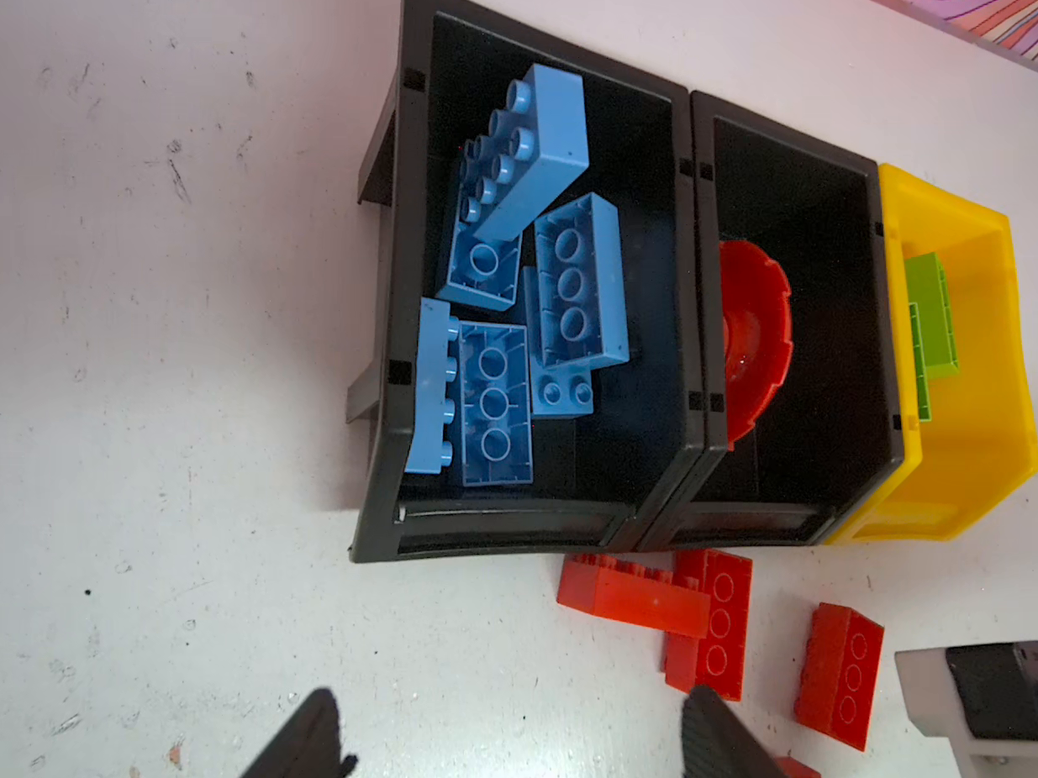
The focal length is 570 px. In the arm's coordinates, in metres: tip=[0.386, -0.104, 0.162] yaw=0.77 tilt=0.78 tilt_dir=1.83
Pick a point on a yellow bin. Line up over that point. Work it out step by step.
Yellow bin: at (970, 451)
Spot straight below the gripper: (348, 607)
Error right in the image ~ 0.360 m
Error up in the image ~ 0.071 m
Image right, in the arm's axes = (cos(yaw), sin(yaw)) = (cos(0.77), sin(0.77)) = (0.718, 0.696)
Image up, in the arm's axes = (-sin(yaw), cos(yaw)) = (-0.696, 0.718)
Move = error right * image right + error up * image up = 0.360 * (0.718, 0.696) + 0.071 * (-0.696, 0.718) = (0.209, 0.302) m
New position = tip + move = (0.386, -0.104) + (0.209, 0.302) = (0.595, 0.198) m
Distance to move = sqrt(0.209**2 + 0.302**2) = 0.367 m
Lined up already (within 0.02 m)? 0.367 >= 0.02, so no
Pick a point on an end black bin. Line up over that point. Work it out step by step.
End black bin: at (617, 459)
Spot straight below the gripper: (348, 607)
Error right in the image ~ 0.104 m
Error up in the image ~ 0.057 m
Image right, in the arm's axes = (cos(yaw), sin(yaw)) = (cos(0.77), sin(0.77)) = (0.718, 0.696)
Image up, in the arm's axes = (-sin(yaw), cos(yaw)) = (-0.696, 0.718)
Move = error right * image right + error up * image up = 0.104 * (0.718, 0.696) + 0.057 * (-0.696, 0.718) = (0.035, 0.113) m
New position = tip + move = (0.386, -0.104) + (0.035, 0.113) = (0.421, 0.009) m
Distance to move = sqrt(0.035**2 + 0.113**2) = 0.118 m
Lined up already (within 0.02 m)? 0.118 >= 0.02, so no
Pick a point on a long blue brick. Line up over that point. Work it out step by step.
Long blue brick: at (583, 336)
Spot straight below the gripper: (348, 607)
Error right in the image ~ 0.078 m
Error up in the image ~ 0.101 m
Image right, in the arm's axes = (cos(yaw), sin(yaw)) = (cos(0.77), sin(0.77)) = (0.718, 0.696)
Image up, in the arm's axes = (-sin(yaw), cos(yaw)) = (-0.696, 0.718)
Move = error right * image right + error up * image up = 0.078 * (0.718, 0.696) + 0.101 * (-0.696, 0.718) = (-0.014, 0.127) m
New position = tip + move = (0.386, -0.104) + (-0.014, 0.127) = (0.372, 0.023) m
Distance to move = sqrt((-0.014)**2 + 0.127**2) = 0.128 m
Lined up already (within 0.02 m)? 0.128 >= 0.02, so no
